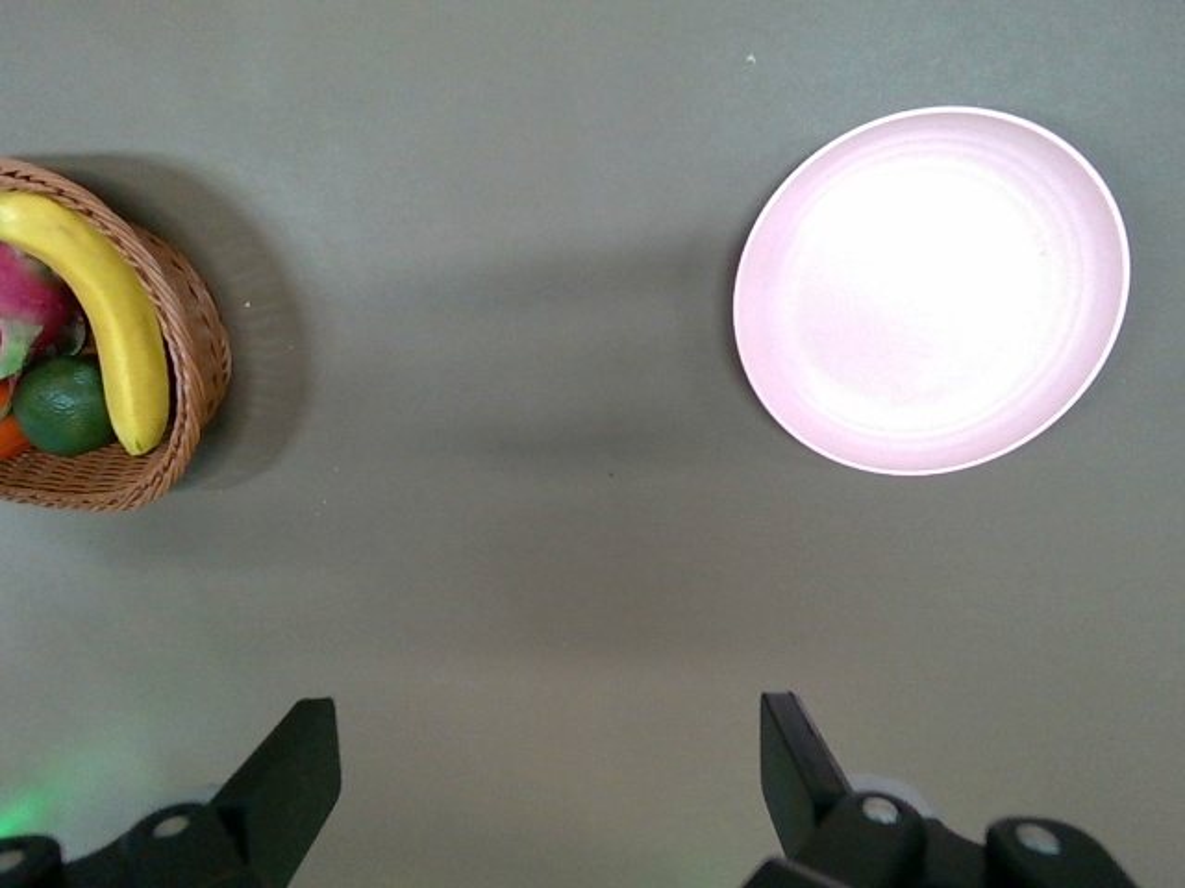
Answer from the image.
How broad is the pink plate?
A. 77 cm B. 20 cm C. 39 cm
B.
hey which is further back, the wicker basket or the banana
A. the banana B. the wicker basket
B.
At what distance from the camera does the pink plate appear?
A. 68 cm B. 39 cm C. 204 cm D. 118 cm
B.
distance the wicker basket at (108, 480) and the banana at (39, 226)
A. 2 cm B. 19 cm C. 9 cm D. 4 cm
B.
